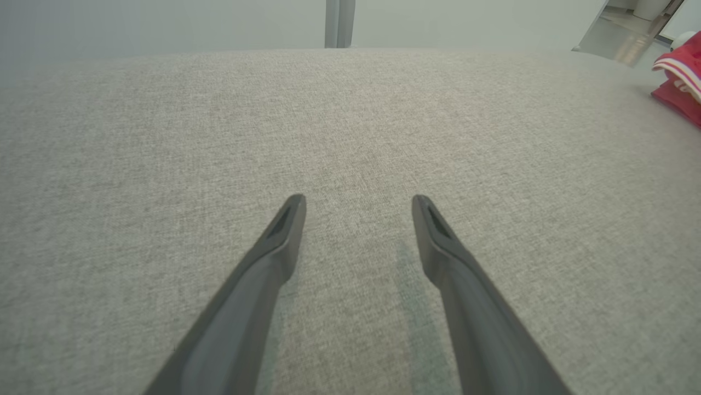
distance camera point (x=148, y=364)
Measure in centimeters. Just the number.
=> 7.7
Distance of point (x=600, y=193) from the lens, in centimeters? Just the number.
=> 15.3
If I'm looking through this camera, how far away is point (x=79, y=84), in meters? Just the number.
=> 0.161
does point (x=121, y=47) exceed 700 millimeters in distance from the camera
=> Nope
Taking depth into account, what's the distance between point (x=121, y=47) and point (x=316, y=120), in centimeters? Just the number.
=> 49.3
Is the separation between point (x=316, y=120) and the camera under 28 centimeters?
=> Yep
